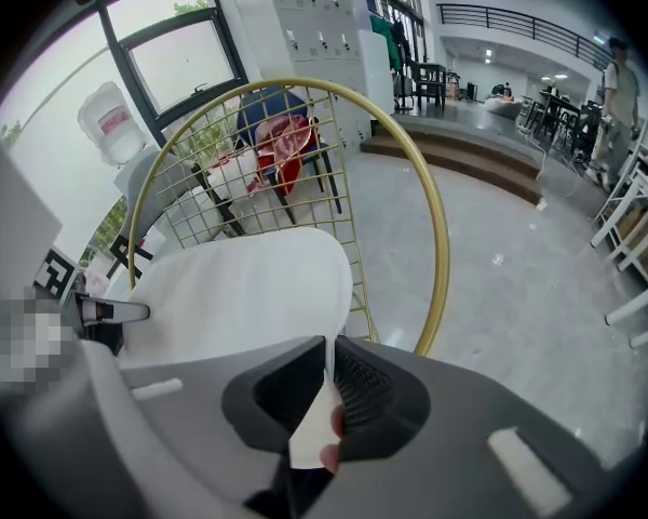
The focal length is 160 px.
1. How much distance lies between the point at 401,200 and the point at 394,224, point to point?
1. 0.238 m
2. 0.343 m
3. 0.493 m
1.
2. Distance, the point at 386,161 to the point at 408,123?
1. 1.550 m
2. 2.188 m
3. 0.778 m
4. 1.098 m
3.
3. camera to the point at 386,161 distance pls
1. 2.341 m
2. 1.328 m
2.
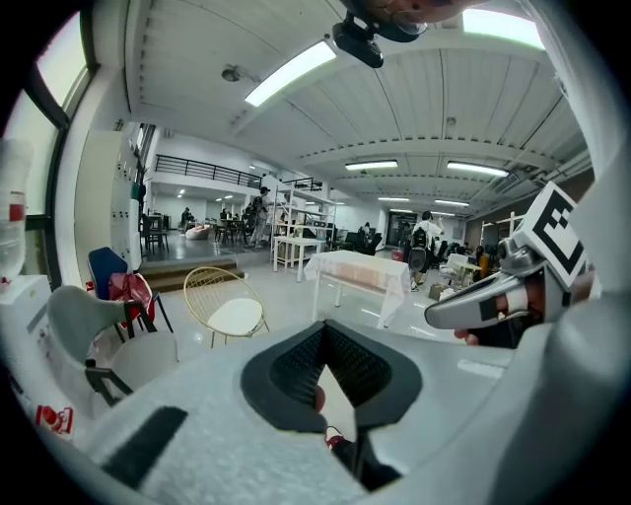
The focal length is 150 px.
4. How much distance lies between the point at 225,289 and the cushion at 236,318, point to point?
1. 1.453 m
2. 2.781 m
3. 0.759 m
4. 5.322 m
1.
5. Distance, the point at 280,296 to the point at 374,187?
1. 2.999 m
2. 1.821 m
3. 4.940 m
3.
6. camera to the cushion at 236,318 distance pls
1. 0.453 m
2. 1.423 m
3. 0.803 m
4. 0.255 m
3.
